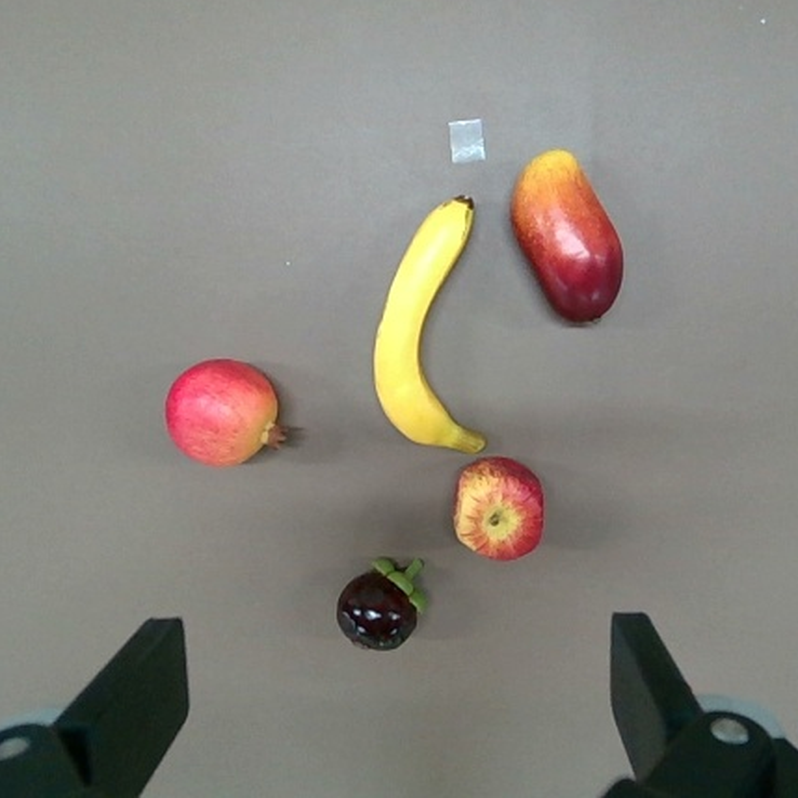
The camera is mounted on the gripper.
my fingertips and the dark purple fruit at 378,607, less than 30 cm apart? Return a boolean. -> False
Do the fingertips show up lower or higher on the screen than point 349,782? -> Higher
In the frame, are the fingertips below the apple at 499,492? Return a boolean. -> True
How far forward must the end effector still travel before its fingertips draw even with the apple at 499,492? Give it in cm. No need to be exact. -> About 33 cm
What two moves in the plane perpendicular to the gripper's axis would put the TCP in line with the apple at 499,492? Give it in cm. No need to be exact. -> 5 cm to the right / 6 cm down
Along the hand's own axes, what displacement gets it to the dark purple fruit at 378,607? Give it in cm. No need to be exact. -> 4 cm to the left / 15 cm down / 35 cm forward
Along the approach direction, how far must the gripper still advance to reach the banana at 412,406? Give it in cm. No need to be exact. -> About 36 cm
